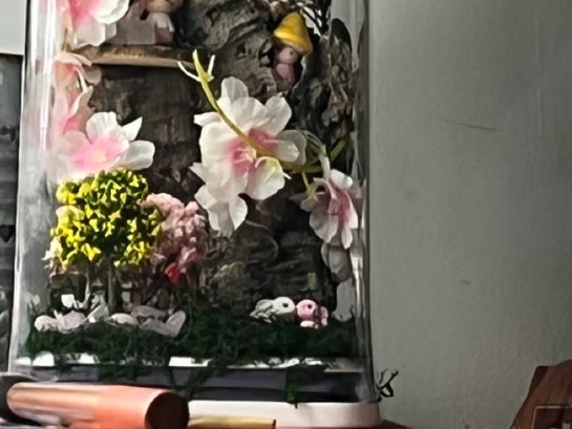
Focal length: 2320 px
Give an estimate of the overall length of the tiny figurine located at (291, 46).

About 3.0 cm

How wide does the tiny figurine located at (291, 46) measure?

About 1.6 cm

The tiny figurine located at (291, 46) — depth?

About 95.3 cm

